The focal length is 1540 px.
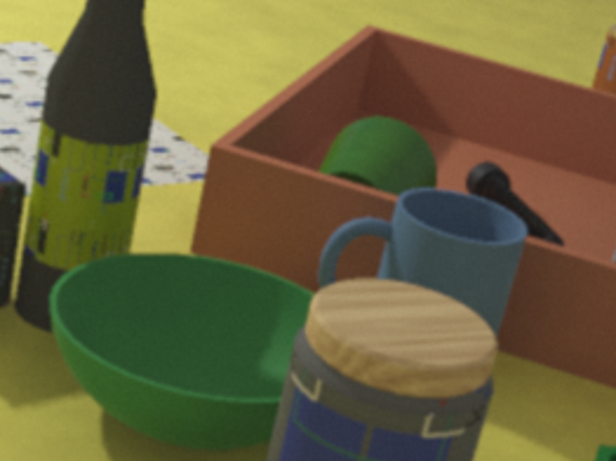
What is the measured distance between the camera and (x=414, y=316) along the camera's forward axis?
0.626 m

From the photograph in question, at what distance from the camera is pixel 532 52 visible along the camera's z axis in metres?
1.678

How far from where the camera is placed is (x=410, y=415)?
1.937 ft

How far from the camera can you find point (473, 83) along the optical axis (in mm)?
1312

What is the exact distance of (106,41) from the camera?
80.3 centimetres

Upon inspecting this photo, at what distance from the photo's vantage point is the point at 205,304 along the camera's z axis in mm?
859

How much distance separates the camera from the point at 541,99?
1.299m

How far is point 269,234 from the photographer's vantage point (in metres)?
0.977

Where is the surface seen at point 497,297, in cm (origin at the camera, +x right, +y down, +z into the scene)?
(10.9, 3.9, 88.3)

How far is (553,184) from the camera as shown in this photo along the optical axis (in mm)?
1270
